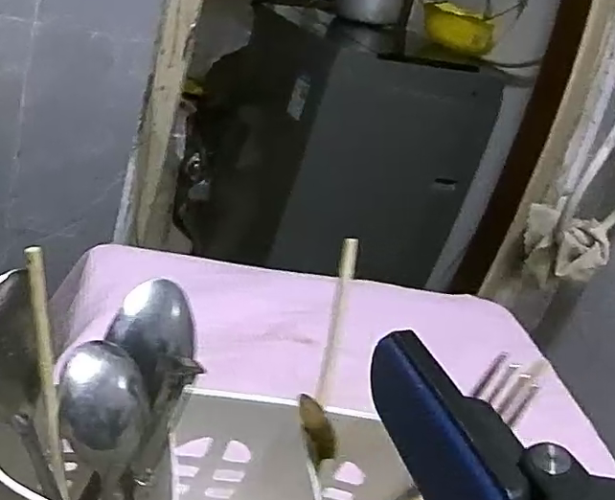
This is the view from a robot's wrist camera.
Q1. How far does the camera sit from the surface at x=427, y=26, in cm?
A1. 138.4 centimetres

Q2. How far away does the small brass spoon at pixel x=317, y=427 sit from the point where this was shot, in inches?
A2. 9.0 inches

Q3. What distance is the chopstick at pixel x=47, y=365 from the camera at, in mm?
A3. 173 millimetres

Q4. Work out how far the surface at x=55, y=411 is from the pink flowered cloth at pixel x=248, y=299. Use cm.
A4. 31.1 centimetres

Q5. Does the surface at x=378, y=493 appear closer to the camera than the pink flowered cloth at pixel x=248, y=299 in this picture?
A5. yes

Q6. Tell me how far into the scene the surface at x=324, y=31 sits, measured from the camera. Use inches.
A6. 50.5 inches

